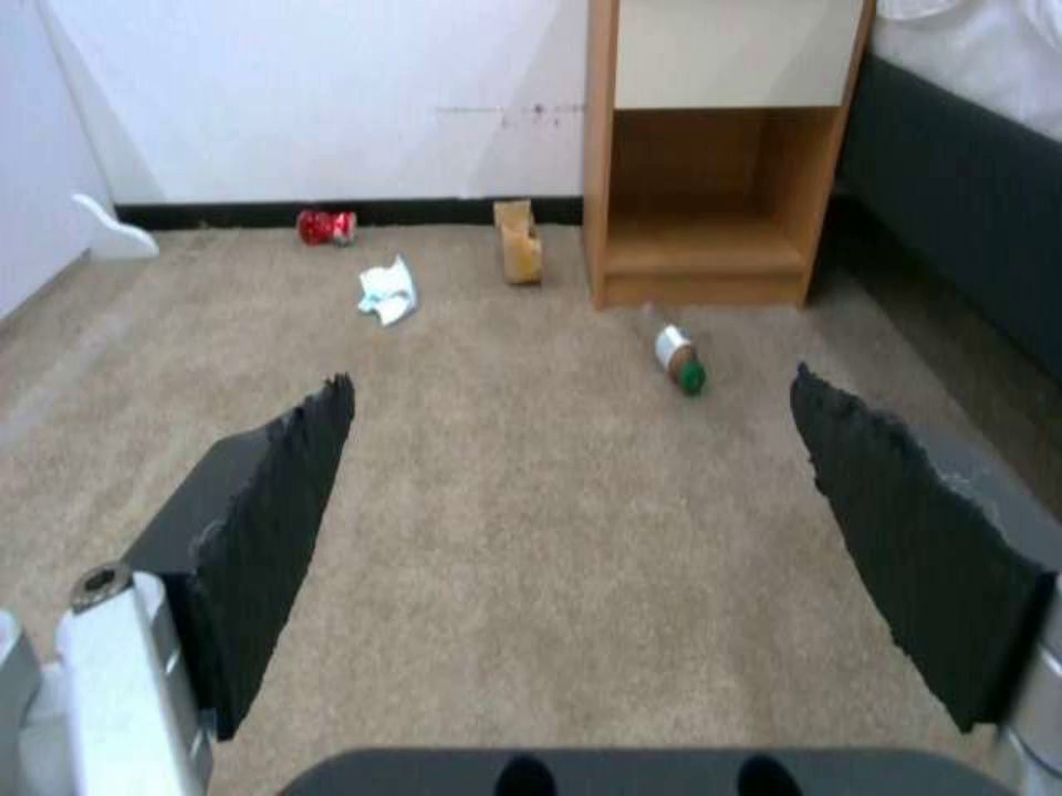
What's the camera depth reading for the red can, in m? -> 1.158
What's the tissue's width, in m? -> 0.110
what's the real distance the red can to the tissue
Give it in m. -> 0.260
